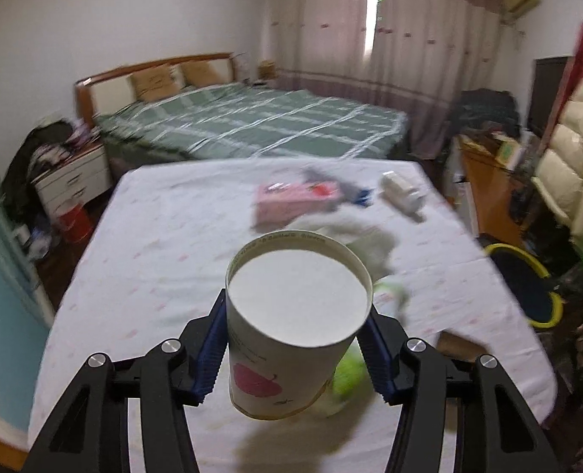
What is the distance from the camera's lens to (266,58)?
2969 millimetres

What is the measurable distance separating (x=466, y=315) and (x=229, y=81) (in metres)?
3.25

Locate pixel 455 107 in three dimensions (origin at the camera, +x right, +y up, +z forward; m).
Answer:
(1.524, 1.186, 1.854)

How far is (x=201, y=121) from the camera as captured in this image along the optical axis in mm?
1473

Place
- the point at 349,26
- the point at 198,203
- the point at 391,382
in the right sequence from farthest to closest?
the point at 349,26
the point at 198,203
the point at 391,382

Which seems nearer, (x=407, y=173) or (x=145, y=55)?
(x=407, y=173)

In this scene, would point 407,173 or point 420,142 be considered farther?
point 420,142

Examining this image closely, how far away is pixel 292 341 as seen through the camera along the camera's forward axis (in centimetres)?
7.4

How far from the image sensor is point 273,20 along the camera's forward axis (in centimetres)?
257.1

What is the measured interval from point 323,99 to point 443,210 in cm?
202.1

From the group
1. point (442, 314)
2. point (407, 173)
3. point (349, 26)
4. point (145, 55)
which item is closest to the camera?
point (442, 314)

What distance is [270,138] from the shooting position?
1.20m

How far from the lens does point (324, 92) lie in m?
2.88

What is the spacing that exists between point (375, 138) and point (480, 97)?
1684mm

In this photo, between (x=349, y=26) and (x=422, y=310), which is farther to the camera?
(x=349, y=26)

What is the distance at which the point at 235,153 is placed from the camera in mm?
1053

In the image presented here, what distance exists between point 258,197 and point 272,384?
0.29m

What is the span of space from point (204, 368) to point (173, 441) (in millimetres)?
31

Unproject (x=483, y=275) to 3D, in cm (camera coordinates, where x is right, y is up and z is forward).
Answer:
(28.1, -5.8, 30.4)

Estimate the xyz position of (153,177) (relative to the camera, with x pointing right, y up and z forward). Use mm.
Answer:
(-270, 114, 451)

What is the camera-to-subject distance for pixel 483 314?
9.91 inches

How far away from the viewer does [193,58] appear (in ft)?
7.00

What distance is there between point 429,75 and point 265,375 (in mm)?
3173
